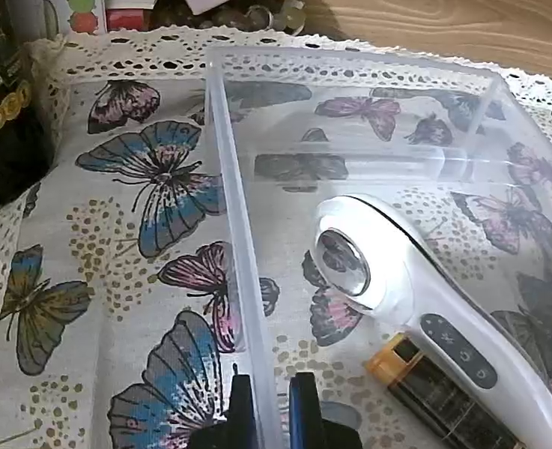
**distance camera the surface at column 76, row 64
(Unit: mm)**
260 millimetres.

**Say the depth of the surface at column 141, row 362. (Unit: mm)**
177 millimetres.

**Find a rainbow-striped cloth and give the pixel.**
Rainbow-striped cloth not found.

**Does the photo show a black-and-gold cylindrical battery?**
Yes.

